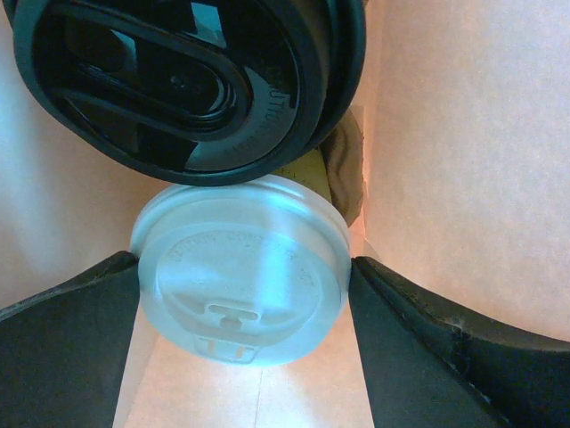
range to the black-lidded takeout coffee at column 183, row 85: 0.101 m
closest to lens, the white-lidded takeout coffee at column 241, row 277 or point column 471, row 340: Point column 471, row 340
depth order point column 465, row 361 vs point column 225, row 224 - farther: Point column 225, row 224
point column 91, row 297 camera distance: 0.096 m
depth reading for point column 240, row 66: 0.094 m
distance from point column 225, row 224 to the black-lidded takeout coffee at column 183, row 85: 0.041 m
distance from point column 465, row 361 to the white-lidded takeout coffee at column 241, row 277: 0.072 m
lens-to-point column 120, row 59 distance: 0.099 m
